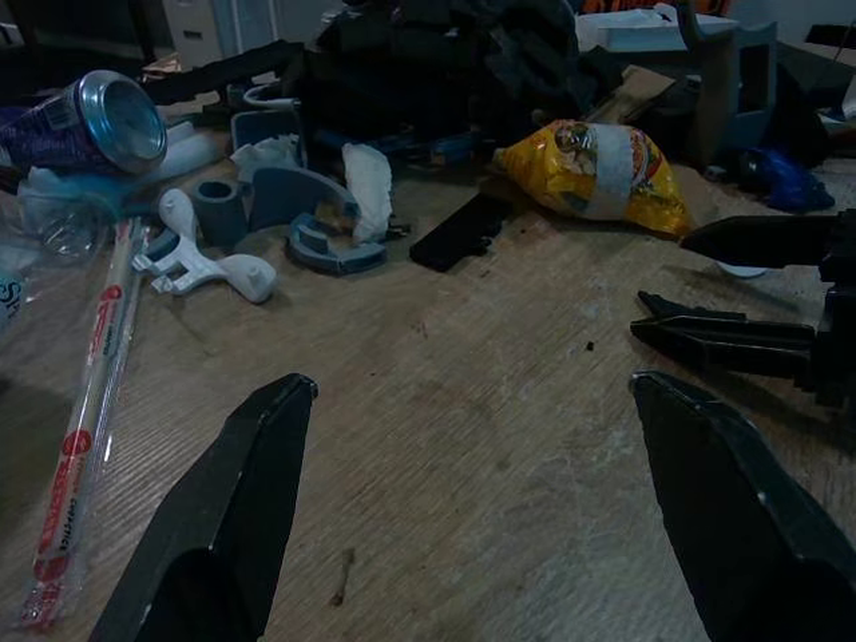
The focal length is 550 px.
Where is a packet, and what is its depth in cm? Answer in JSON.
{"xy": [594, 173], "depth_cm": 32.5}
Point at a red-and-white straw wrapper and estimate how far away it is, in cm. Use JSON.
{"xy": [94, 348], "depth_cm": 24.2}
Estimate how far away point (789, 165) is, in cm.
37.5
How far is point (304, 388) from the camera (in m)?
0.10
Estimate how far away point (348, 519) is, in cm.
18.5
